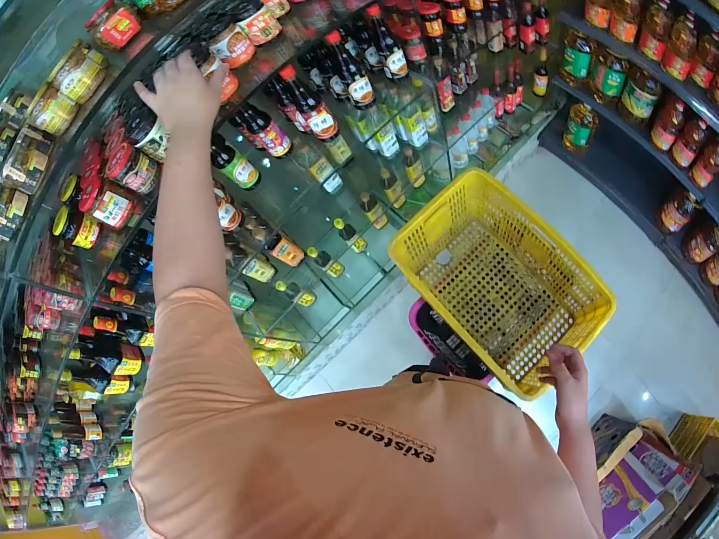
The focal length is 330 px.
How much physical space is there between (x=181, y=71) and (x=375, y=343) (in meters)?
1.63

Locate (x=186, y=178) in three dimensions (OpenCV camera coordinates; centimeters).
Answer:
(-21.5, -11.8, 36.2)

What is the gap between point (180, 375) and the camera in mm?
239

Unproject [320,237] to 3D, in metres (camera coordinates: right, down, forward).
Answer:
(-0.177, -0.146, 1.475)

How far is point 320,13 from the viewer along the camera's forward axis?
58.1cm

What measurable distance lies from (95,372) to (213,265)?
0.76 metres

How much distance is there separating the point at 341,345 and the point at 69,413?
52.35 inches

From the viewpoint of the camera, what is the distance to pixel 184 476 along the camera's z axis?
162 millimetres

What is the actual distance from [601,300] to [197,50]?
1057 millimetres

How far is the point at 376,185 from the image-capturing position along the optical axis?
4.115ft

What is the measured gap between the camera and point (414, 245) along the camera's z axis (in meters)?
0.97

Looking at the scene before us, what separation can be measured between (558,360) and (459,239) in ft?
2.43

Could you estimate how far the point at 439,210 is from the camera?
3.033ft

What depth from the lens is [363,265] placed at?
57.21 inches

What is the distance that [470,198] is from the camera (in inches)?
39.26

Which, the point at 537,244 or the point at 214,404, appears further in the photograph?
the point at 537,244

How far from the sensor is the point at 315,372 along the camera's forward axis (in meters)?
1.65

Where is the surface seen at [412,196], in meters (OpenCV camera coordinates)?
(0.244, -0.338, 1.475)

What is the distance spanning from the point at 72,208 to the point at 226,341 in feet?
1.73
